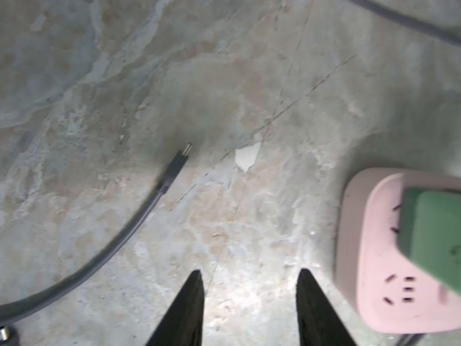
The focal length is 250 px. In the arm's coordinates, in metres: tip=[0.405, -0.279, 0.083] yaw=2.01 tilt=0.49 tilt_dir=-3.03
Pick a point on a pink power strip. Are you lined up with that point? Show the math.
Pink power strip: at (402, 302)
Where the gripper would land: (232, 218)
Gap right in the picture ≈ 0.109 m
Gap up in the picture ≈ -0.051 m
Picture right, in the arm's axes = (cos(yaw), sin(yaw)) = (cos(2.01), sin(2.01)) = (-0.425, 0.905)
Picture up, in the arm's axes = (-sin(yaw), cos(yaw)) = (-0.905, -0.425)
Move = gap right × picture right + gap up × picture up = 0.109 × (-0.425, 0.905) + (-0.051) × (-0.905, -0.425) = (0.000, 0.120) m
Goal = tip + move = (0.405, -0.279) + (0.000, 0.120) = (0.405, -0.159) m
Distance to move = √(0.000² + 0.120²) = 0.120 m
Lined up (within 0.02 m)? 0.120 ≥ 0.02, so no
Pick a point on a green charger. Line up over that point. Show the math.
Green charger: at (446, 221)
Where the gripper would land: (232, 218)
Gap right in the picture ≈ 0.103 m
Gap up in the picture ≈ 0.010 m
Picture right, in the arm's axes = (cos(yaw), sin(yaw)) = (cos(2.01), sin(2.01)) = (-0.425, 0.905)
Picture up, in the arm's axes = (-sin(yaw), cos(yaw)) = (-0.905, -0.425)
Move = gap right × picture right + gap up × picture up = 0.103 × (-0.425, 0.905) + 0.010 × (-0.905, -0.425) = (-0.053, 0.089) m
Goal = tip + move = (0.405, -0.279) + (-0.053, 0.089) = (0.352, -0.190) m
Distance to move = √((-0.053)² + 0.089²) = 0.104 m
Lined up before the move (within 0.02 m)? 0.104 ≥ 0.02, so no
